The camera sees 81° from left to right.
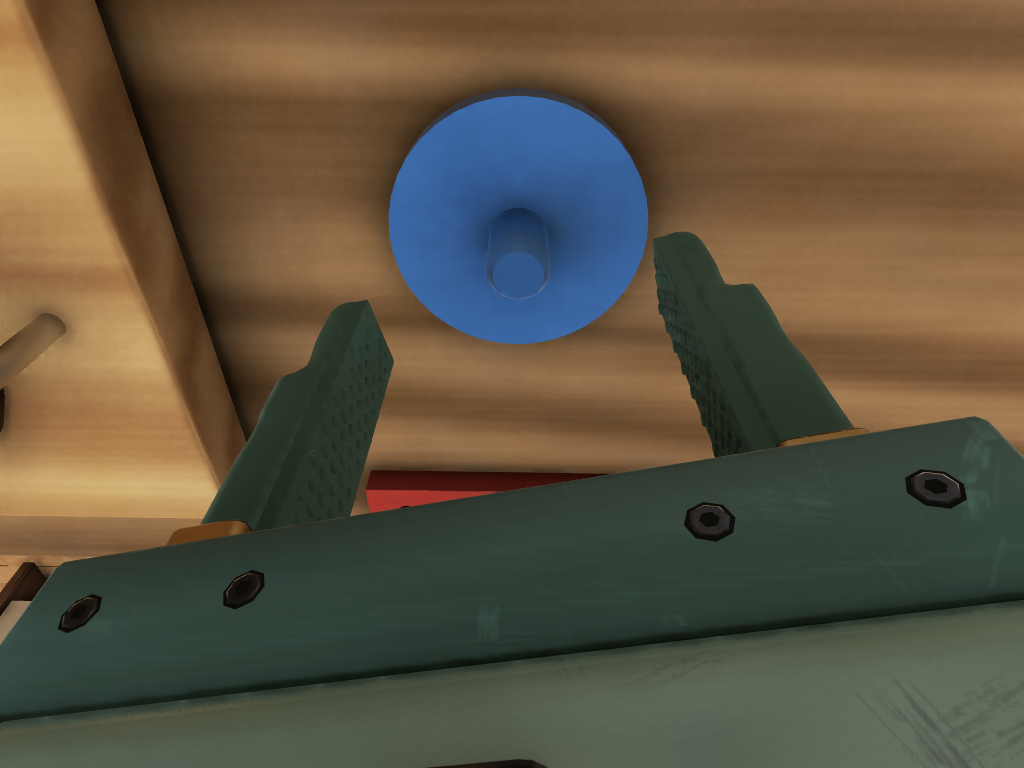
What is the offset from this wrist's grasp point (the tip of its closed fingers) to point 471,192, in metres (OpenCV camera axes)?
(-0.013, -0.036, 0.025)

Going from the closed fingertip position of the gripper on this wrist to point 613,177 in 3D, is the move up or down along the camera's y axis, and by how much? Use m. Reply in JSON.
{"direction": "up", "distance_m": 0.040}

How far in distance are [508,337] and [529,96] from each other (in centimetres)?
7.7

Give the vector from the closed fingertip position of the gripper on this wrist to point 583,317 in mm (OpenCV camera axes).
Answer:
(24, -2, 51)

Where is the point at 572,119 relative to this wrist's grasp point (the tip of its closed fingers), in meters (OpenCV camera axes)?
(0.016, -0.053, 0.013)

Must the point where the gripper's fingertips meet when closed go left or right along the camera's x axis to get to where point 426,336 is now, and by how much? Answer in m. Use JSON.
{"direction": "left", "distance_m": 0.032}

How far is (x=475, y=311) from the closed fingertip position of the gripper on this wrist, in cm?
5.2

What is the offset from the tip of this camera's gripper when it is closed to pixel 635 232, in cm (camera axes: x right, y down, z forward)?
(3.8, -2.6, 3.3)

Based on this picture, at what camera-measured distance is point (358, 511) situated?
281 millimetres

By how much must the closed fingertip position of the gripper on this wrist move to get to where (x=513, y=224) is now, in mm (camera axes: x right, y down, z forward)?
(0, -25, 18)

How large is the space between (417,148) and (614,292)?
76 mm

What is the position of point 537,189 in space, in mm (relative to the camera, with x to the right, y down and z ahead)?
(8, -58, 176)

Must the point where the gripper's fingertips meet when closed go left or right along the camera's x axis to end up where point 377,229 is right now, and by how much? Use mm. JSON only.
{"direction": "left", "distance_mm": 45}

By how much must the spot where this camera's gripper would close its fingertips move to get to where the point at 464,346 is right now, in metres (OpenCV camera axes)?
(-0.018, 0.006, 0.073)

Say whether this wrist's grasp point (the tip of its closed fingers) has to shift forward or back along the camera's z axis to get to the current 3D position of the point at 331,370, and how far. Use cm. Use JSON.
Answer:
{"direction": "back", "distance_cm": 2.5}

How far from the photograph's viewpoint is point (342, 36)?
163 millimetres

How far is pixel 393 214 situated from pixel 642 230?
76 millimetres

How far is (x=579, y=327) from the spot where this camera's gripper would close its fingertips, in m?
0.058

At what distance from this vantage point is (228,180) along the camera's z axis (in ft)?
0.613

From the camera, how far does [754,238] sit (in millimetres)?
197
